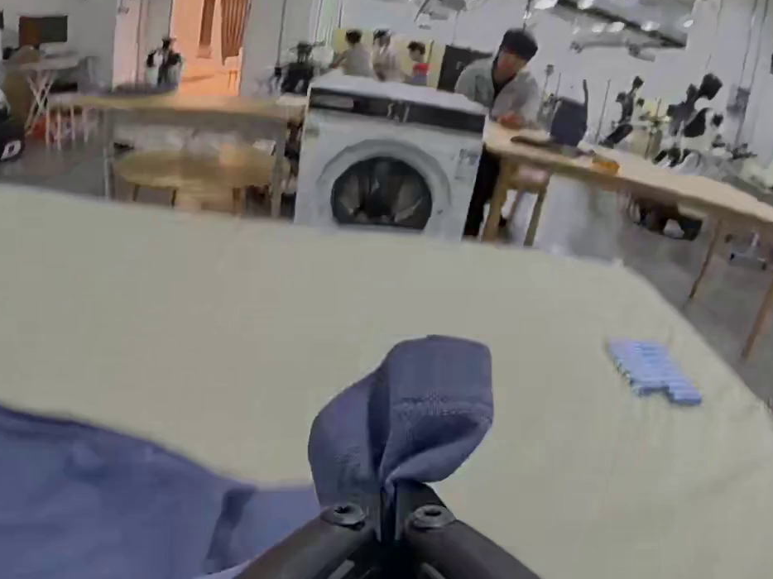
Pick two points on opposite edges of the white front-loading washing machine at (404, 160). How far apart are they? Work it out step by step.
Real size ~ 57.3 cm
Endpoints: (302, 146), (476, 170)
Size in the image = sqrt((476 - 302)**2 + (170 - 146)**2) = 176 px
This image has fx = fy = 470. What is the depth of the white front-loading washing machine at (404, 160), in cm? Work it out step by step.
Distance = focal length * real size / size in the image = 470 * 57.3 / 176 = 153.0 cm
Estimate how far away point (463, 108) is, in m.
1.43
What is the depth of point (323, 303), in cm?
75.2
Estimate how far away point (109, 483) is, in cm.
37.0
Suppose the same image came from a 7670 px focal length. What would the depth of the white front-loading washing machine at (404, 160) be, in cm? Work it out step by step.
Distance = focal length * real size / size in the image = 7670 * 57.3 / 176 = 2497.1 cm
